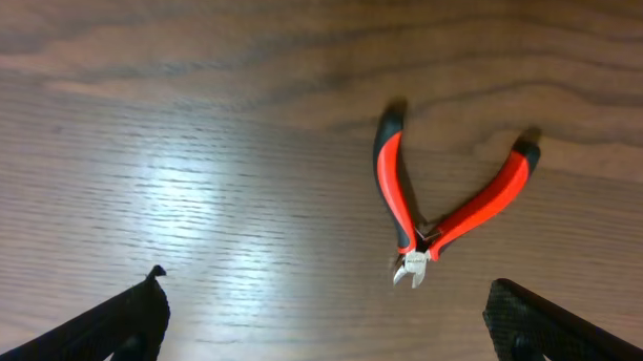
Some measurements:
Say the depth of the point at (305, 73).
approximately 6.6 in
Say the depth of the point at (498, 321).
approximately 3.4 in
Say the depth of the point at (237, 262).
approximately 8.4 in
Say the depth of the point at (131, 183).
approximately 7.6 in
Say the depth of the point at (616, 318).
approximately 8.9 in
